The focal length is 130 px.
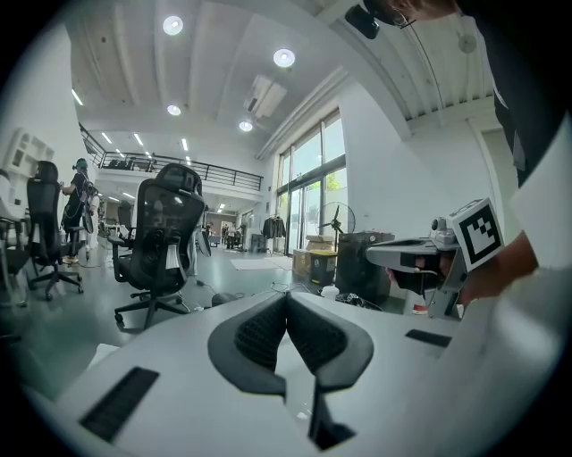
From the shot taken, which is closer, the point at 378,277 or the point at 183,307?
the point at 183,307

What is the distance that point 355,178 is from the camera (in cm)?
249.7

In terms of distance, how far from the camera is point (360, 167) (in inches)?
94.44

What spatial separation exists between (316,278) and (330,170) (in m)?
2.844

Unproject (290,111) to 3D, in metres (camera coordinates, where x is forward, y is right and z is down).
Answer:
(4.261, 0.208, -4.483)

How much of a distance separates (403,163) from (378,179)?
0.521 meters

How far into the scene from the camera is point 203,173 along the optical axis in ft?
17.131

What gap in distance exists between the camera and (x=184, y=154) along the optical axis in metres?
5.060

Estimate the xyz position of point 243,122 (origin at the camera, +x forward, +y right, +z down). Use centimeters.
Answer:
(447.6, -163.6, -417.3)

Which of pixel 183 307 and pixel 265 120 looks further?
pixel 265 120

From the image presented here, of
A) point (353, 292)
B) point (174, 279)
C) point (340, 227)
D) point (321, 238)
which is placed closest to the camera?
point (174, 279)

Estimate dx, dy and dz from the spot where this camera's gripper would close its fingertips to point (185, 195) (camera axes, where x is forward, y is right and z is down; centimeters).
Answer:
(66.3, -67.0, -26.8)

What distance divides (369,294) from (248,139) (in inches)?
292.44

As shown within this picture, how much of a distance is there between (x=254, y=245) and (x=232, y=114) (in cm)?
585.1

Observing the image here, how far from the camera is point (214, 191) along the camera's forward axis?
540.4cm

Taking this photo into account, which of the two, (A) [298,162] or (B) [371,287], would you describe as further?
(A) [298,162]

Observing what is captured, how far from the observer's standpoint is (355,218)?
2475 mm

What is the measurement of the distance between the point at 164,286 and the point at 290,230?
446.8cm

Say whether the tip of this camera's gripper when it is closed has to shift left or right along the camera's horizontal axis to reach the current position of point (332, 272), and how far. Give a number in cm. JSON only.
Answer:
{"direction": "right", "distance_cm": 82.4}

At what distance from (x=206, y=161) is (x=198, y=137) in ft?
3.997

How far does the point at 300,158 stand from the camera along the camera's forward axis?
4802 mm

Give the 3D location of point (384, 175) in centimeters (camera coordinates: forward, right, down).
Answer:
(198.8, 177.3, -91.8)

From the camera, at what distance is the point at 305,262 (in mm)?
2654

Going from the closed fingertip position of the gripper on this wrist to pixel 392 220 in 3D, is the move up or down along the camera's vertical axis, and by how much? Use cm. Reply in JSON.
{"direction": "up", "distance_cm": 15.4}

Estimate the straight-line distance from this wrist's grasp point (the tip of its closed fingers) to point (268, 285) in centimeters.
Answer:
213.6

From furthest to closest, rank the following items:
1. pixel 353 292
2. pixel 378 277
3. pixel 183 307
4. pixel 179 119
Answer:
pixel 179 119
pixel 353 292
pixel 378 277
pixel 183 307

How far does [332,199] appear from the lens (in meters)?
3.447
